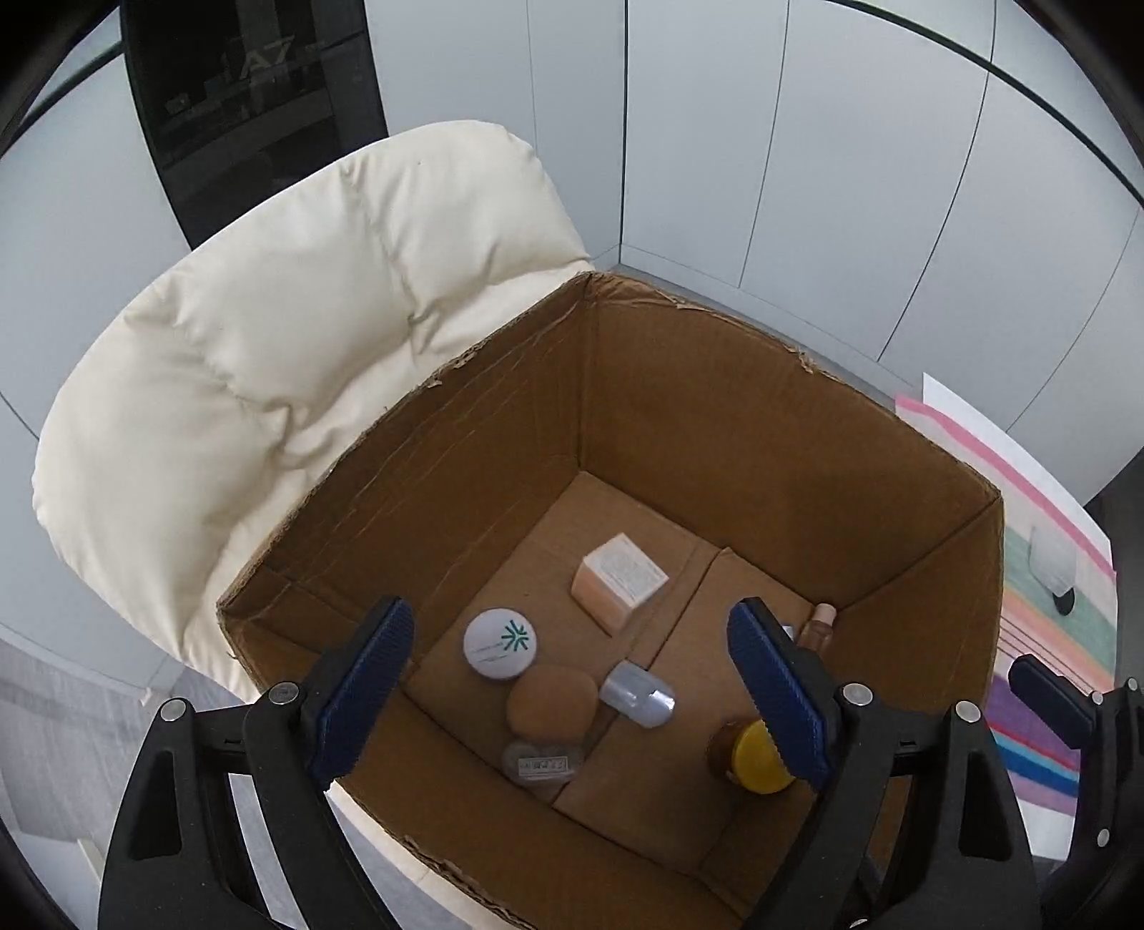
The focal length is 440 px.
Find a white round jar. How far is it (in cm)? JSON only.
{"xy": [499, 642], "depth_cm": 32.4}
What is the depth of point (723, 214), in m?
1.071
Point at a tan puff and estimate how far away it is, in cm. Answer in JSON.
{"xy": [551, 707], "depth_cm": 30.0}
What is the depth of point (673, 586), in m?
0.370
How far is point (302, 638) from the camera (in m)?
0.188
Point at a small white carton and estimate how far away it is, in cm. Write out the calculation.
Location: (619, 584)
Opposite edges: (587, 554), (638, 605)
Size in the image = √((638 - 587)² + (605 - 554)²) = 72 px
Actual size ≈ 5.1 cm
Distance from the camera = focal length × actual size / size in the image = 440 × 5.1 / 72 = 31.2 cm
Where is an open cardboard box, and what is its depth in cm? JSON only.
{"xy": [716, 401], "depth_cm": 27.4}
